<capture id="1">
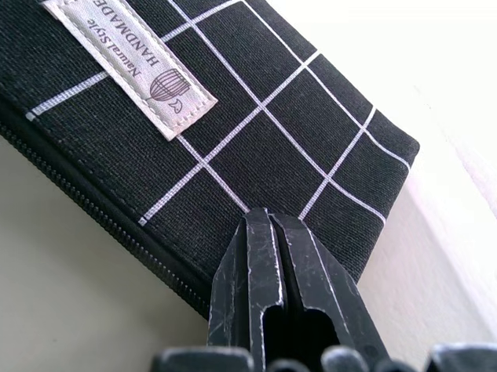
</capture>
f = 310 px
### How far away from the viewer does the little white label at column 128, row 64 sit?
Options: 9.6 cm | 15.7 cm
9.6 cm

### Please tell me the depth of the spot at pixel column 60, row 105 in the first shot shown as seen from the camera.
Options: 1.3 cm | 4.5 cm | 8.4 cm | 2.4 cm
8.4 cm

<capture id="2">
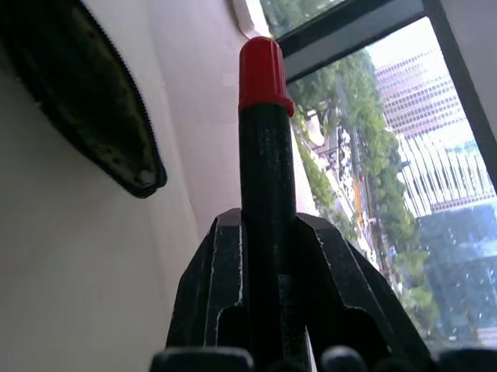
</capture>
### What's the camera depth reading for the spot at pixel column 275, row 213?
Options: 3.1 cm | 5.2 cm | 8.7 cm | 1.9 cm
8.7 cm

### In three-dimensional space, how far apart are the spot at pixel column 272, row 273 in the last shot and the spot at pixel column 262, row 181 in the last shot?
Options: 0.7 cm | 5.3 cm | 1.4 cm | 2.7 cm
2.7 cm

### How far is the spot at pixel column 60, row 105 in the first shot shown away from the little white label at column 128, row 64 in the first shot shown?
2.5 cm.

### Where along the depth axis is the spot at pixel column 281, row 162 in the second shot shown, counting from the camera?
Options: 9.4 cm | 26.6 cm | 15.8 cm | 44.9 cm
9.4 cm

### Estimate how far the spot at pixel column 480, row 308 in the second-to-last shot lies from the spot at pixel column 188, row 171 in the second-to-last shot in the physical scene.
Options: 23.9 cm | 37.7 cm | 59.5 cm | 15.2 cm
15.2 cm

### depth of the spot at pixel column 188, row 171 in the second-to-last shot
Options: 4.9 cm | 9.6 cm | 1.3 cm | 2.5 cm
9.6 cm

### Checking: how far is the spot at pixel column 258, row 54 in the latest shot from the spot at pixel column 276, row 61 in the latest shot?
0.7 cm.

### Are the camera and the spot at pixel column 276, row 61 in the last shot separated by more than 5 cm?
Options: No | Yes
Yes

